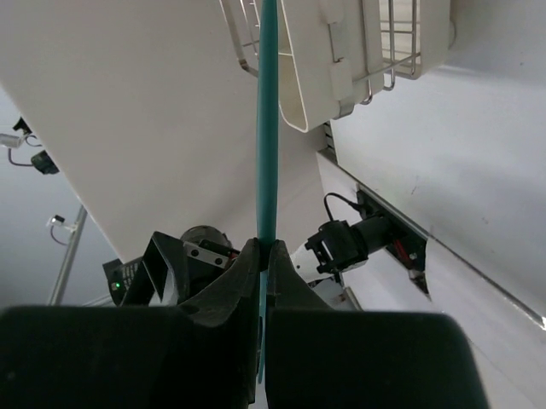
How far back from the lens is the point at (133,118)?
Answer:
668 mm
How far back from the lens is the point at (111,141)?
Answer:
675 mm
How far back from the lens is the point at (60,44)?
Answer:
576 mm
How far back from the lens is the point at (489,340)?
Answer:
458 mm
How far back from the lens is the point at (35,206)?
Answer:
1936 mm
